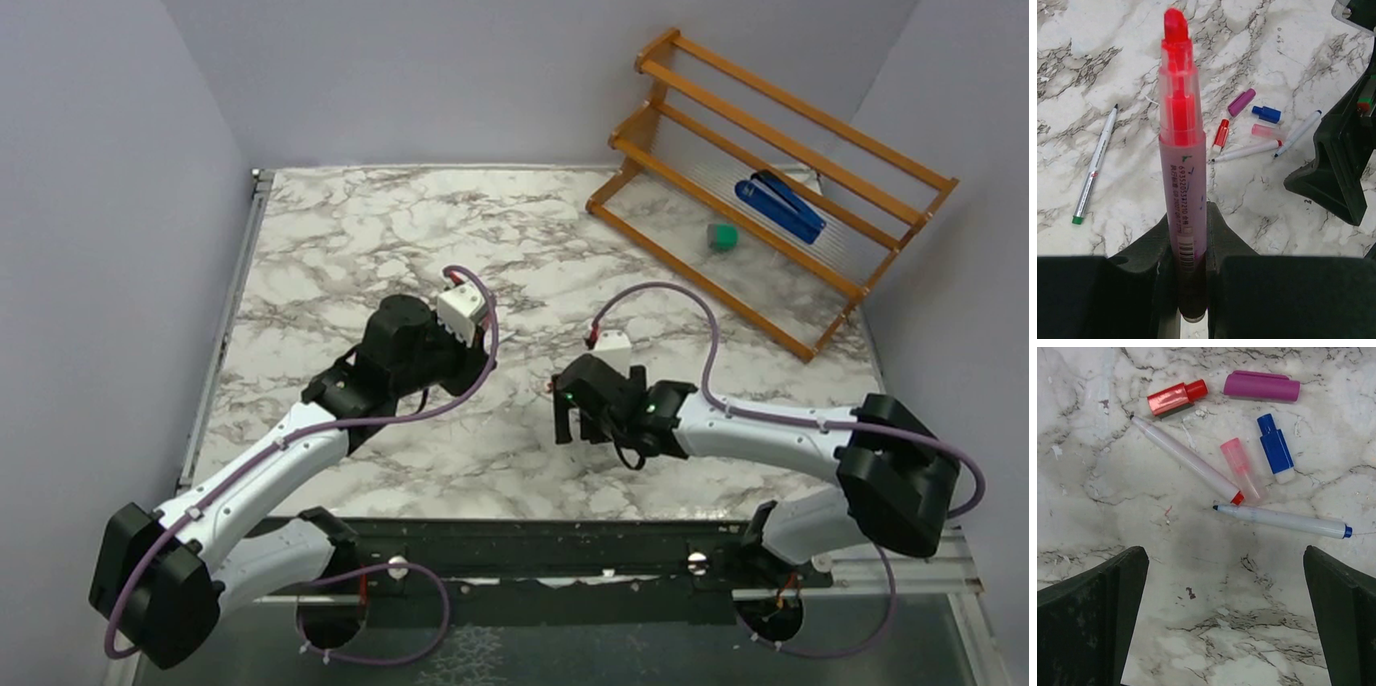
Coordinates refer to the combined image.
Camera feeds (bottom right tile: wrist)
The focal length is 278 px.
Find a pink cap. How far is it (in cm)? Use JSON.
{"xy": [1240, 469], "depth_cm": 17.1}
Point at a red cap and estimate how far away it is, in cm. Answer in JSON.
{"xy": [1176, 397], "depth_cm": 15.7}
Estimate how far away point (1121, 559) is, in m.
0.123
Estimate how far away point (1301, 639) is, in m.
0.195
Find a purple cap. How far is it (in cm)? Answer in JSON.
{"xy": [1262, 386], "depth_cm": 15.5}
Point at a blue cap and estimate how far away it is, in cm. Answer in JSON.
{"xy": [1275, 448], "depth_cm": 15.9}
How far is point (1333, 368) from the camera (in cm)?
15.6
